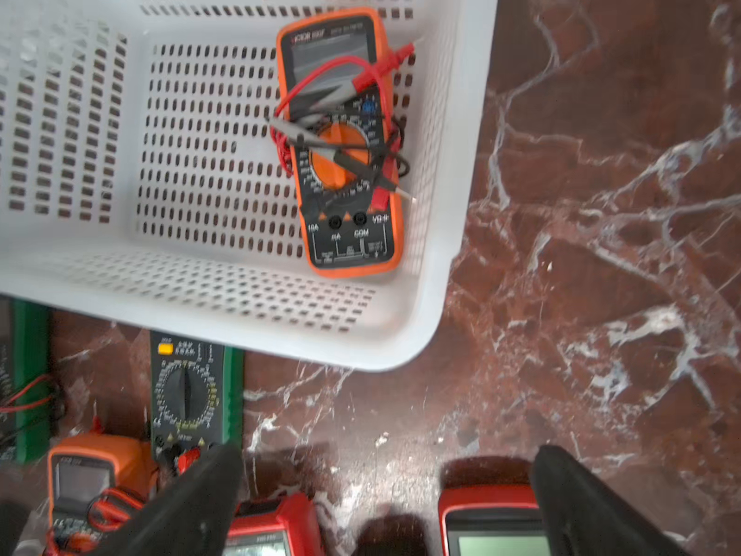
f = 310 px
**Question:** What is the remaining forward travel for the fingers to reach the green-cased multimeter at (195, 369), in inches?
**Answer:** 5.8 in.

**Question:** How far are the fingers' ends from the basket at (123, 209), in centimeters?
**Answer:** 34.6 cm.

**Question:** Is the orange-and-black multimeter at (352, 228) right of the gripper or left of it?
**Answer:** Left.

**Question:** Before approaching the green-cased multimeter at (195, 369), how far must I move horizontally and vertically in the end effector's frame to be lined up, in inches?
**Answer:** 6.5 in left, then 3.9 in down.

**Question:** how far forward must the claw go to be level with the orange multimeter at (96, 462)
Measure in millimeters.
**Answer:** 114 mm.

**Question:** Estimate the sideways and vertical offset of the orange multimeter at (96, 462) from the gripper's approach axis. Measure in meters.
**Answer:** 0.254 m left, then 0.169 m down.

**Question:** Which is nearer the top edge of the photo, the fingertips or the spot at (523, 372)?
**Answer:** The spot at (523, 372).

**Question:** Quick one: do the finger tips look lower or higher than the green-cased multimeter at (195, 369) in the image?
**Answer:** Lower.

